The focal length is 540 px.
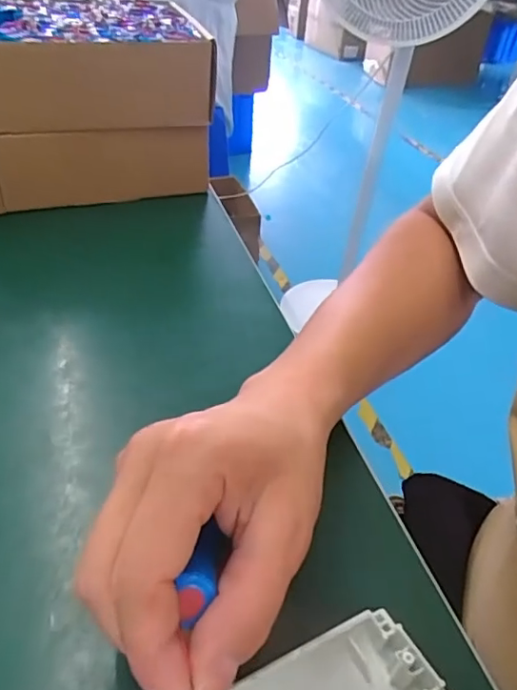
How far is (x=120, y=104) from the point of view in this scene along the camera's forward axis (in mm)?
445

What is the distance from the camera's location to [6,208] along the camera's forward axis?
1.554 ft

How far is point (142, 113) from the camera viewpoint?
45.7 centimetres

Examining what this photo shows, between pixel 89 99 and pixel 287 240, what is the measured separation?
2545 mm

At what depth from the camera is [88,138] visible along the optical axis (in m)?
0.46

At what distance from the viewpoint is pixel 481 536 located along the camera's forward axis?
0.38 metres

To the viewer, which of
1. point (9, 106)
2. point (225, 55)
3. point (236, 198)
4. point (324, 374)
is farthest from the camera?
point (225, 55)

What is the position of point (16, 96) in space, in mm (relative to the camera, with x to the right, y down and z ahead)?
(-195, -200, 418)

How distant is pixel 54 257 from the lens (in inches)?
18.22

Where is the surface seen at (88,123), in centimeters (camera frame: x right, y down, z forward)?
(-14.6, -19.0, 44.8)

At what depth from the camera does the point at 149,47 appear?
0.43m

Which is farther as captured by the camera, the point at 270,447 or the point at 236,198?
the point at 236,198

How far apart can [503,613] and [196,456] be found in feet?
0.65

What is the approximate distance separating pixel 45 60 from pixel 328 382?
0.35m

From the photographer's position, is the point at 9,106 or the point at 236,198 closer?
the point at 9,106

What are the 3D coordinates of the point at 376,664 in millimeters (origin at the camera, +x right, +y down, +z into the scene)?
(44, 119, 209)

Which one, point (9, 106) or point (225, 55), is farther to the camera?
point (225, 55)

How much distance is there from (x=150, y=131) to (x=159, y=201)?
0.235 ft

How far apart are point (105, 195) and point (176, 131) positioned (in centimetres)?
9.1

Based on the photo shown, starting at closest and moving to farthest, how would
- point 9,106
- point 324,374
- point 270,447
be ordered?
point 270,447 → point 324,374 → point 9,106

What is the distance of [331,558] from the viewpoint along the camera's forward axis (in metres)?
0.27

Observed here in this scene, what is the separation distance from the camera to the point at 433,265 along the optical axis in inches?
13.08

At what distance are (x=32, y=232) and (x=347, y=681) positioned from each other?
0.42 m
